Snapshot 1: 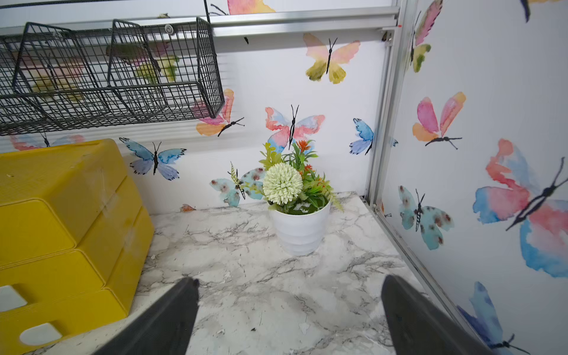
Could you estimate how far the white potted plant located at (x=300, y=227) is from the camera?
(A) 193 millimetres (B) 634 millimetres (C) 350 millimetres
C
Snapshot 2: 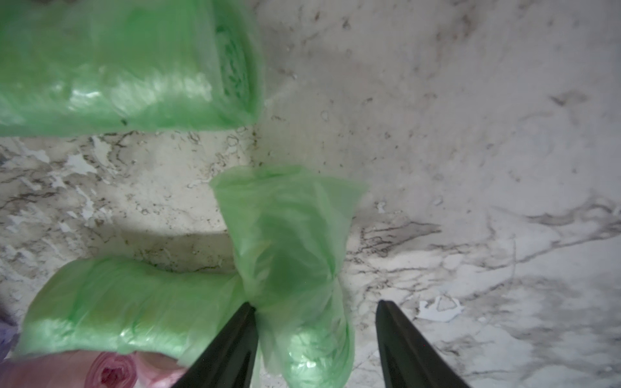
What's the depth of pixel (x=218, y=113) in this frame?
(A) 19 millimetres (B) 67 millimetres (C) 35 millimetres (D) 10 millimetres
B
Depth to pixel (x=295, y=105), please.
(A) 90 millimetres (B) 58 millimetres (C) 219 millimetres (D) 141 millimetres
A
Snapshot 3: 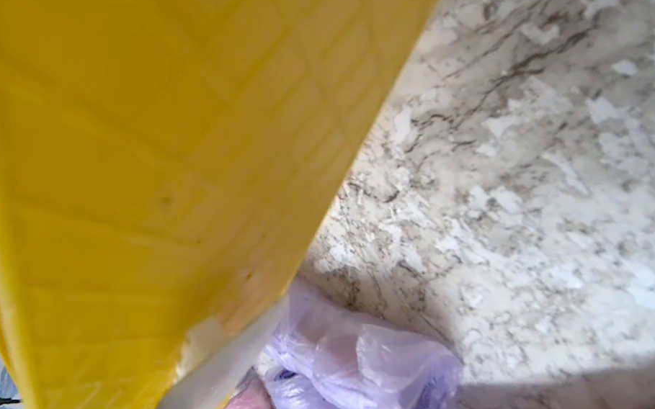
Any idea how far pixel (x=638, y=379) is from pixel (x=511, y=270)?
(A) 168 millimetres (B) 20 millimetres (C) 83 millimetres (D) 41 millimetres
D
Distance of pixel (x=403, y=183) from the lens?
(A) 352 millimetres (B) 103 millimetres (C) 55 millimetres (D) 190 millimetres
D
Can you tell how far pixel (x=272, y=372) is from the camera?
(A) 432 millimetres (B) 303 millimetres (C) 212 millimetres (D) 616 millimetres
B
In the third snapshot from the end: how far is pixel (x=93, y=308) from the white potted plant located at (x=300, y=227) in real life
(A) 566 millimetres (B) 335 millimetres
B
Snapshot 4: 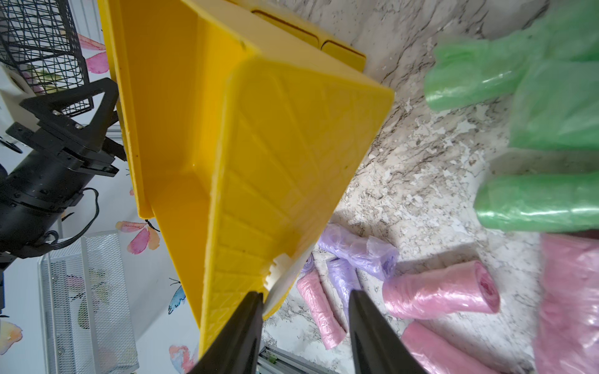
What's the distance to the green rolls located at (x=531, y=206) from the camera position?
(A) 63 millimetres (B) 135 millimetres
B
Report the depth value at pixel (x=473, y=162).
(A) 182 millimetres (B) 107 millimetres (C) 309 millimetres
A
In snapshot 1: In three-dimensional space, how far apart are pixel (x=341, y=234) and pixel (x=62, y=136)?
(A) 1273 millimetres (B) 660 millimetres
B
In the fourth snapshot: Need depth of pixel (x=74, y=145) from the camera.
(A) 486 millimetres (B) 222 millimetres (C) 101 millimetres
B
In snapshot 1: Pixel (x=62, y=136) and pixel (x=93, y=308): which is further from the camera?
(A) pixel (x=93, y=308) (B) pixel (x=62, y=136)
B
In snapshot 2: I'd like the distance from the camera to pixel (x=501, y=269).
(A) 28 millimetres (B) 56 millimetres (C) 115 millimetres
C
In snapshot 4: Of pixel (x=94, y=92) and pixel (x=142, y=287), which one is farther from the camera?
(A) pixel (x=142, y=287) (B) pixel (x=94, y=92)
A
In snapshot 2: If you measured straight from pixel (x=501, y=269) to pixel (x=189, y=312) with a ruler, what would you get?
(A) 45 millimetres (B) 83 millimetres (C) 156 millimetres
C
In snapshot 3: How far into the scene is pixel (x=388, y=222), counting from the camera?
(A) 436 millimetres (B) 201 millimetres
B
